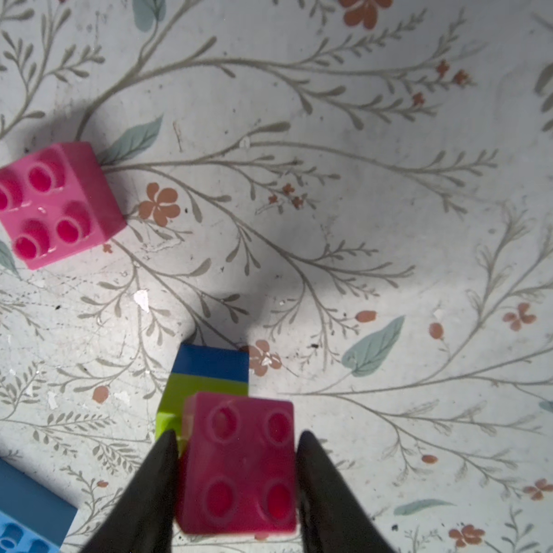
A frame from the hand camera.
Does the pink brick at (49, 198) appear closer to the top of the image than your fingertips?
Yes.
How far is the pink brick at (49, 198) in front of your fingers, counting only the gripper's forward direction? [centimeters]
About 3.7 cm.
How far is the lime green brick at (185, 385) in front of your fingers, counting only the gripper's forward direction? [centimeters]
About 2.6 cm.
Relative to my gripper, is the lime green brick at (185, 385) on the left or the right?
For the lime green brick at (185, 385), it's left.
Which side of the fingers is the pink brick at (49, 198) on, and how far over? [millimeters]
My estimate is 63 mm to the left.
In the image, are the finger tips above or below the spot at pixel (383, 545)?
In the image, the finger tips are above the spot at pixel (383, 545).
